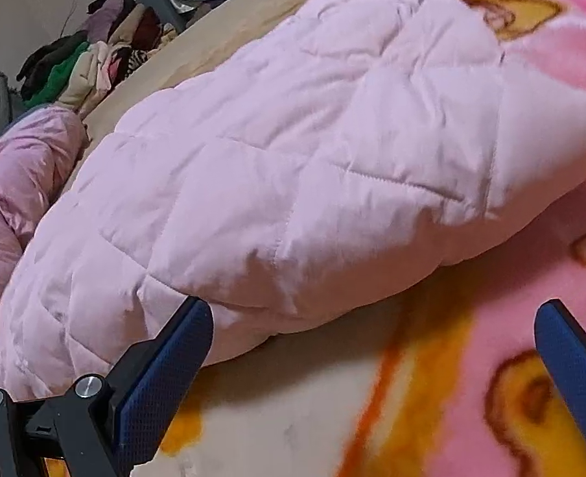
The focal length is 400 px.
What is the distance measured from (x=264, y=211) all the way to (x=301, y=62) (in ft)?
0.334

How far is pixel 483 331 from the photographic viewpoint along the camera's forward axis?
160 millimetres

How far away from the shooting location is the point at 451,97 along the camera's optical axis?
5.76 inches

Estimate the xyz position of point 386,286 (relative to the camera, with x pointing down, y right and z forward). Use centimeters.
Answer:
(2.1, 3.9, 16.4)

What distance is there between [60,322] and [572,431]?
28.4 centimetres

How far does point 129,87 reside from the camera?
4.467 ft

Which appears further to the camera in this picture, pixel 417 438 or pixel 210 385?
pixel 210 385

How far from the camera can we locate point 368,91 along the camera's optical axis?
171 millimetres

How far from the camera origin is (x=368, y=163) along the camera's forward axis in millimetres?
152

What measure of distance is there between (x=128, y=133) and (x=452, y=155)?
11.23 inches

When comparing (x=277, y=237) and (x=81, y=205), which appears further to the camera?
(x=81, y=205)

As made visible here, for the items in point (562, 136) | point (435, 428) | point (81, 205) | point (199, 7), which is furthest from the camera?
point (199, 7)

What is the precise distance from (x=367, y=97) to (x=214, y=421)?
201 millimetres

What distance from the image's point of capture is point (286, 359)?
22.1 centimetres

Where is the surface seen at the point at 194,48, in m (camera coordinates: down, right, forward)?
(-0.525, -0.305, 1.029)

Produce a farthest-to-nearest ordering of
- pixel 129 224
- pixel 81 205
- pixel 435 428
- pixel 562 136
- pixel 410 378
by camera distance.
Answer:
pixel 81 205, pixel 129 224, pixel 410 378, pixel 435 428, pixel 562 136

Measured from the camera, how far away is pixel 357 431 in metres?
0.170

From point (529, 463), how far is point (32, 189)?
1.149 metres

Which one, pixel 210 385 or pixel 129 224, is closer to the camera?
pixel 129 224

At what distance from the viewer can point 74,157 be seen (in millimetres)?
1128

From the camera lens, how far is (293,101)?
188 mm

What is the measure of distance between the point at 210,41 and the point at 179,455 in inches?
39.59

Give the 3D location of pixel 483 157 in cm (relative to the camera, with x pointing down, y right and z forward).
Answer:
(-2.9, 7.0, 13.3)
